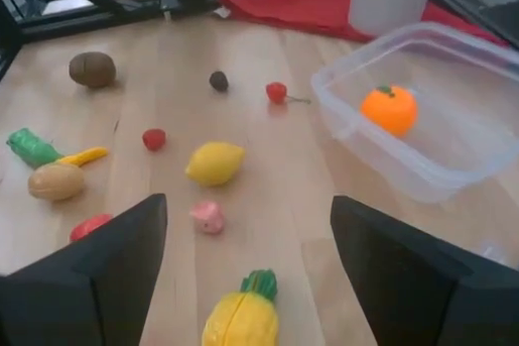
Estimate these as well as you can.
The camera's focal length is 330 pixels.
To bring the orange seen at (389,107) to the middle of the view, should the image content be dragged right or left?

Left.

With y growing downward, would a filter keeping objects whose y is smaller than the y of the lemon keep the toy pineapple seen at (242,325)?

No.

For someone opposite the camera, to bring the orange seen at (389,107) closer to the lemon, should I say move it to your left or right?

Right.

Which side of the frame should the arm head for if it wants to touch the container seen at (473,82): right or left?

Right.

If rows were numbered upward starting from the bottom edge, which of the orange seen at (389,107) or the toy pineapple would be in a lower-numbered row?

The toy pineapple.

